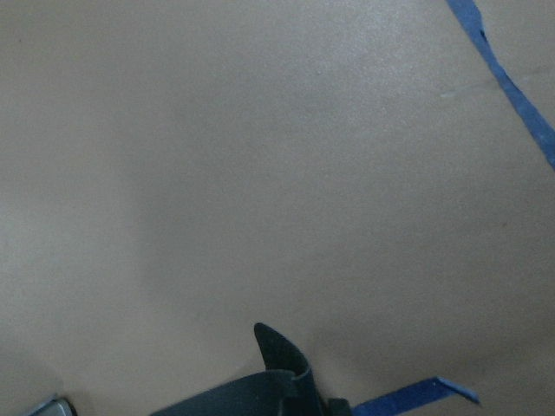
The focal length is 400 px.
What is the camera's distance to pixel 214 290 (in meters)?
0.222

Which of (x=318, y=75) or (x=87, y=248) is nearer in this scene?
(x=318, y=75)

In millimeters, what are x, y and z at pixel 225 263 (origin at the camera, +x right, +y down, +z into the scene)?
(-29, 32, 221)

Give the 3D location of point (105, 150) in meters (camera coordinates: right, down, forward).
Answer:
(-0.110, -0.036, 0.256)

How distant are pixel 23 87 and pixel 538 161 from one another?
322mm

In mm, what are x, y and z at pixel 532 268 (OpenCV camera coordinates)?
(111, 27, 175)

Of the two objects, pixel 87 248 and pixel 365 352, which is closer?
pixel 365 352

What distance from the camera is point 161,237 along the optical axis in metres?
0.236

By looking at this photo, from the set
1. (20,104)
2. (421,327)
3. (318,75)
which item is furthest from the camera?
(20,104)

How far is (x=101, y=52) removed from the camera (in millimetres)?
265

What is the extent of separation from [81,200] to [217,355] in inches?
5.23

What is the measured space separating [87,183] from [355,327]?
7.38 inches

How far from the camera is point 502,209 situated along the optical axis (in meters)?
0.181

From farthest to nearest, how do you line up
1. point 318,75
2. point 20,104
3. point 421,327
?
point 20,104 > point 318,75 > point 421,327

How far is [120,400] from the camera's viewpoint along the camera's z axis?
0.234m

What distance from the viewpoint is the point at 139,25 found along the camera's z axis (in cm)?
25.6

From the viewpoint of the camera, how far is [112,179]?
0.825 feet

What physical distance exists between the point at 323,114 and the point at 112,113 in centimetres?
13.8

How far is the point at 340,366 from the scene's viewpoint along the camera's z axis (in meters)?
0.194

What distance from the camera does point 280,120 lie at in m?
0.219

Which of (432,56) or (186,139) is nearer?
(432,56)

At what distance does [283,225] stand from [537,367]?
130mm

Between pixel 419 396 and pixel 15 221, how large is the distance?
27.3 cm
